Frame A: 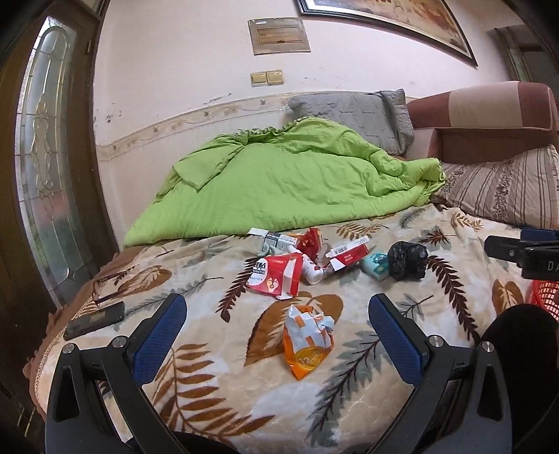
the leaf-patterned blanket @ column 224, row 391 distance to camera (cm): 17.6
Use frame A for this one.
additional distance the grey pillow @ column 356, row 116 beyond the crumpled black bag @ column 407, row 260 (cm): 60.3
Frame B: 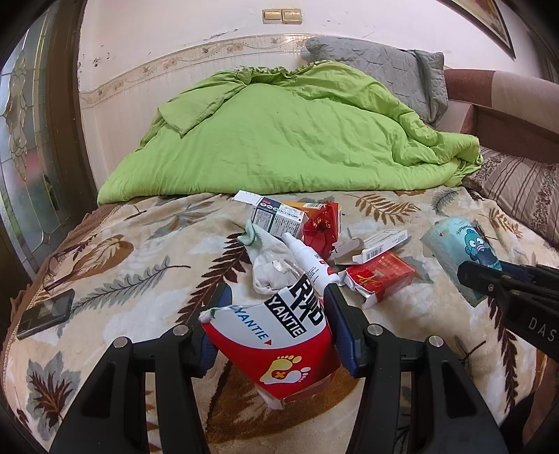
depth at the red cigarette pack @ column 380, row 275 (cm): 22.3
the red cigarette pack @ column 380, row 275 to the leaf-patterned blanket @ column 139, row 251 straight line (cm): 37.1
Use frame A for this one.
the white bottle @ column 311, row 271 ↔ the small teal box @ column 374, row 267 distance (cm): 11.4
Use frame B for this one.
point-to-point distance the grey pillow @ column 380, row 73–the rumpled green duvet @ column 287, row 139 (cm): 54.5
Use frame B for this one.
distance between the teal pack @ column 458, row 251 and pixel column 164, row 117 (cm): 75.6
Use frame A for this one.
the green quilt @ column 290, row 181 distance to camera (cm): 75.1
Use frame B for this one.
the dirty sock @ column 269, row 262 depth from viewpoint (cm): 23.1
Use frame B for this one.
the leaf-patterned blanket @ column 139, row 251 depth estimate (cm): 31.7
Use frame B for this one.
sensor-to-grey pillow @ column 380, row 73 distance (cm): 60.6
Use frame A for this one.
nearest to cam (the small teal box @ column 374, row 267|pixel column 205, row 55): small teal box @ column 374, row 267
